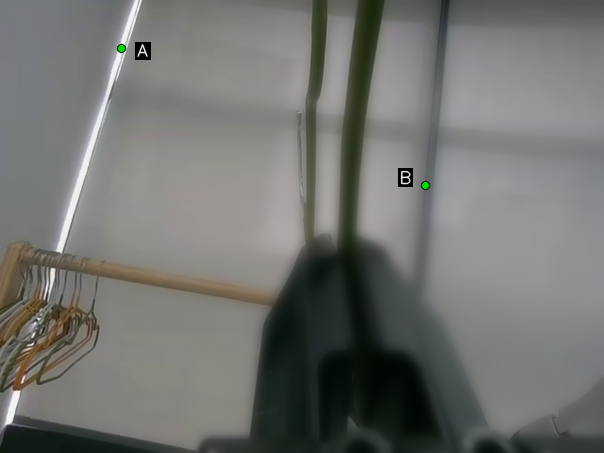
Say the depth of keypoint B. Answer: Keypoint B sits about 44.9 inches away.
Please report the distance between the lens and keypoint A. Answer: Roughly 45.3 inches.
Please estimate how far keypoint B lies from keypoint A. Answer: Best guess: 40.6 inches.
